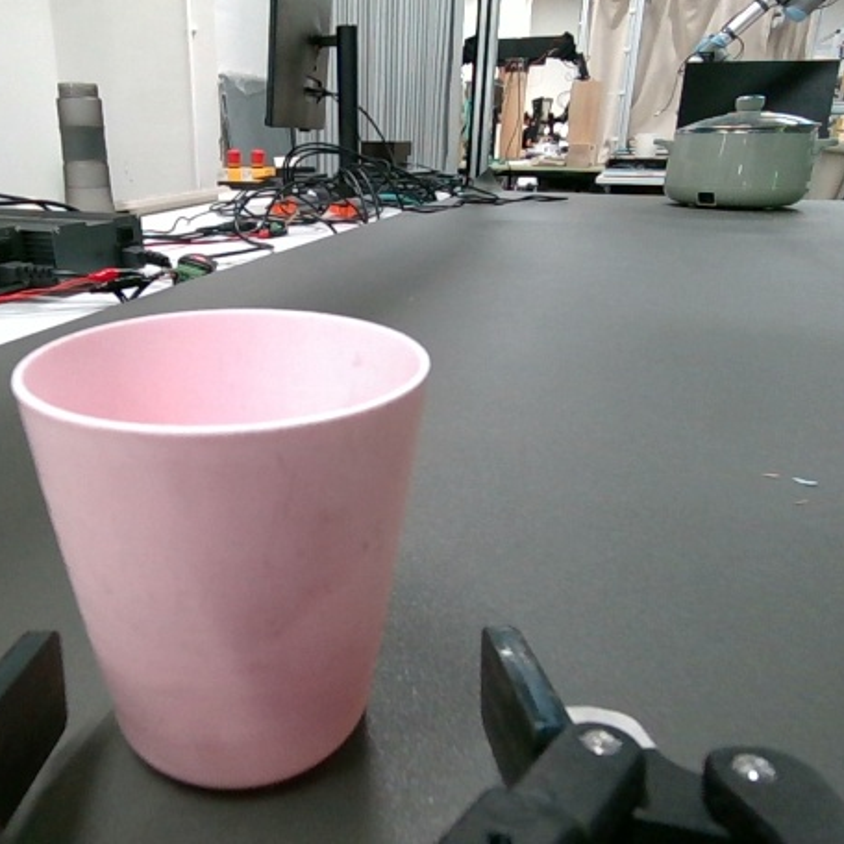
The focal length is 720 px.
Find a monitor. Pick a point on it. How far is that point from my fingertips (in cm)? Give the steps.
Where the fingertips would meet: pixel (277, 679), depth ≈ 16.4 cm
Monitor: pixel (794, 86), depth ≈ 269.9 cm
Forward = object depth - fingertip depth = 269.9 - 16.4 = 253.5 cm
Right of the fingertips ≈ 180.4 cm
Down from the fingertips ≈ -128.4 cm
Straight-line distance = sqrt(forward^2 + right^2 + down^2) = sqrt(253.5^2 + 180.4^2 + (-128.4)^2) = 336.6 cm
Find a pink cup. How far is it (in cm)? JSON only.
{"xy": [224, 454], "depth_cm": 10.4}
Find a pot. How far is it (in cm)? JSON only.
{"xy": [746, 158], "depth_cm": 124.8}
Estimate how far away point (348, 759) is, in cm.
15.0
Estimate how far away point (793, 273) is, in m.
0.696
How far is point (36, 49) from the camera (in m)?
2.637
